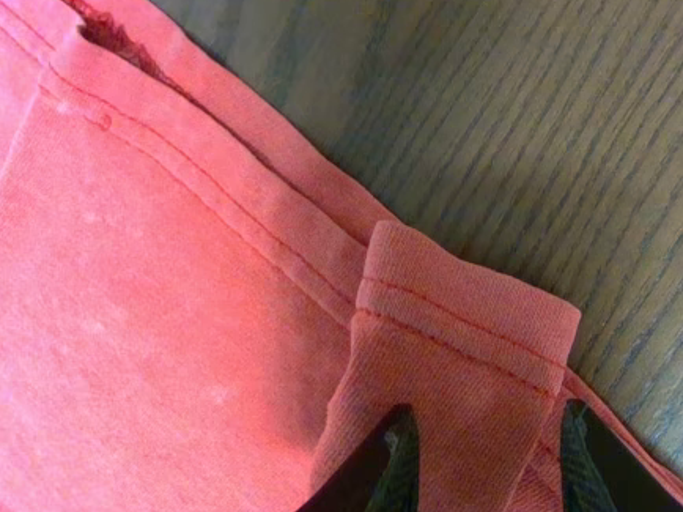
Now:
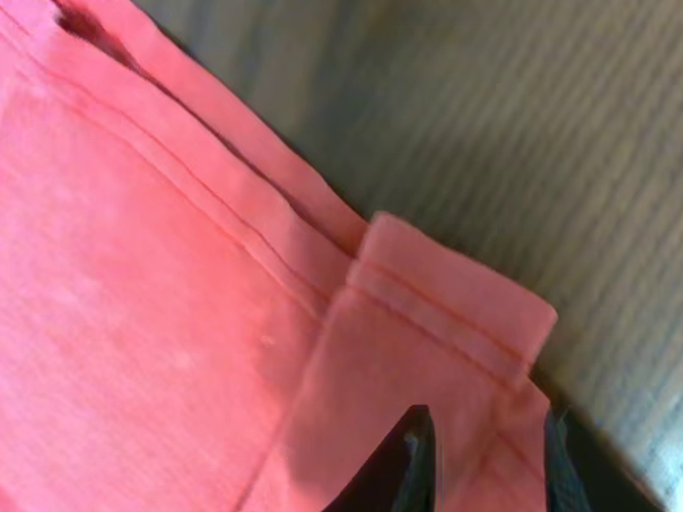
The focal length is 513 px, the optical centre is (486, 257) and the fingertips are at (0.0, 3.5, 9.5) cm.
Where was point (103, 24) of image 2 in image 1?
[126, 31]
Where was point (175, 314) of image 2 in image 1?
[209, 344]
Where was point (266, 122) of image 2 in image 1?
[303, 132]
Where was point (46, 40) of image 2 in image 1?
[70, 53]
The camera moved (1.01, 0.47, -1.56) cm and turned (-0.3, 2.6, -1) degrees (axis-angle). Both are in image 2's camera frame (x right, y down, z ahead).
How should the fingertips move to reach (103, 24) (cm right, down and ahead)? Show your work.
Match in image 1: (126, 31)
Lens distortion: small, but the parallax is too slight for a reliable depth
Estimated depth ~ 15.2 cm
Right of the camera ~ -11.5 cm
Down from the camera ~ -7.0 cm
From the fingertips = (right, down, depth) - fingertips = (-11.5, -7.0, 15.2) - (0.0, 3.5, 9.5) = (-11.5, -10.5, 5.7) cm
Is that point where the fingertips would close? no
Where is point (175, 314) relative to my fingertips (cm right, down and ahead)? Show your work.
Match in image 1: (209, 344)
Lens distortion: small
Corrected for the turn = (209, 344) rotated by (0.3, -2.6, 1) degrees = (177, 338)
Shift in y = 338 - 314 = 24 px
Pixels from centre = 338 - 257 = 81 px
Depth = (focal length * move down - pixels from centre * move ahead) / shift = (513 * 0.47 - 81 * (-1.56)) / 24 = (241.11 - (-126.36)) / 24 = 367.47 / 24 = 15.3 cm
Right of the camera = (x - centre x) * depth / focal length = (175 - 486) * 15.3 / 513 = -9.3 cm
Down from the camera = (y - centre y) * depth / focal length = (314 - 257) * 15.3 / 513 = 1.7 cm
From the fingertips = (right, down, depth) - fingertips = (-9.3, 1.7, 15.3) - (0.0, 3.5, 9.5) = (-9.3, -1.8, 5.8) cm
Is that point where the fingertips would close? no
